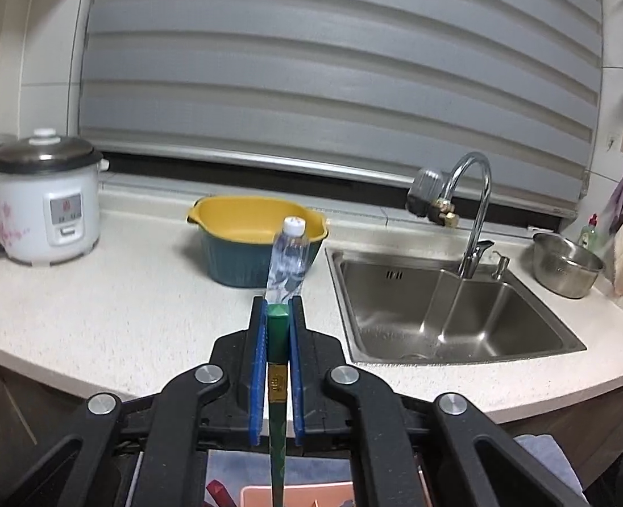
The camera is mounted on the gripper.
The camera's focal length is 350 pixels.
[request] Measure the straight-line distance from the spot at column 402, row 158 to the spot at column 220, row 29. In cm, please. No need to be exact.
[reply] ~59 cm
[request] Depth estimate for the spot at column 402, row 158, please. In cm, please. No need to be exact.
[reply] ~90 cm
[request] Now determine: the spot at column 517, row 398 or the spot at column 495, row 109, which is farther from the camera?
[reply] the spot at column 495, row 109
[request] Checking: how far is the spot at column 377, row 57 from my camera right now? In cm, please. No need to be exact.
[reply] ~78 cm
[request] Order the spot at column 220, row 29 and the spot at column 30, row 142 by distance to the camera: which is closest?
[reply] the spot at column 30, row 142
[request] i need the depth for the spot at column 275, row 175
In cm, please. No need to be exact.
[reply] ~94 cm
